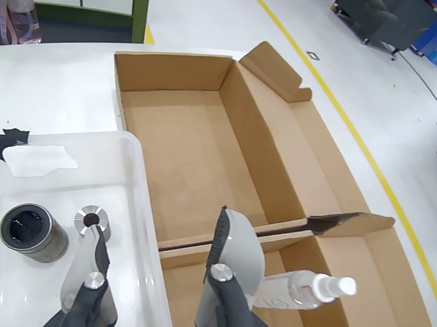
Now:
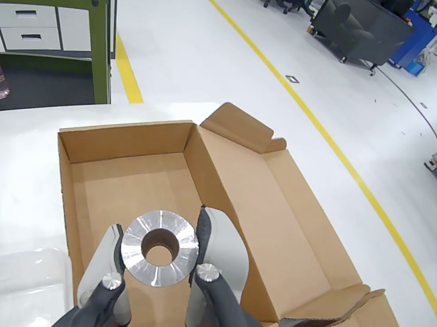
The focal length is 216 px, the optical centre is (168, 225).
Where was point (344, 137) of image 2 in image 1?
[360, 118]
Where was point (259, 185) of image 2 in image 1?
[287, 124]
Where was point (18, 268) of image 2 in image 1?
[91, 153]
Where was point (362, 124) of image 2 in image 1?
[379, 107]
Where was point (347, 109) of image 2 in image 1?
[366, 91]
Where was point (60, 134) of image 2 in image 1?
[116, 56]
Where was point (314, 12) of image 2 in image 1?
out of view
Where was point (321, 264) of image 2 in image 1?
[338, 201]
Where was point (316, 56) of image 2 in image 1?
[339, 35]
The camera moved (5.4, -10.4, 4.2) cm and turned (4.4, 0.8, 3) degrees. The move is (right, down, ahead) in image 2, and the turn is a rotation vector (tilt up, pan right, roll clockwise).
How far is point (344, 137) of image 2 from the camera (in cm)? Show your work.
Same point in image 1: (360, 118)
Lens distortion: too large to triangulate
Estimated depth ≈ 164.0 cm
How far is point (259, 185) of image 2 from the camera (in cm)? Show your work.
Same point in image 1: (287, 124)
Lens distortion: too large to triangulate
Estimated depth ≈ 37.5 cm
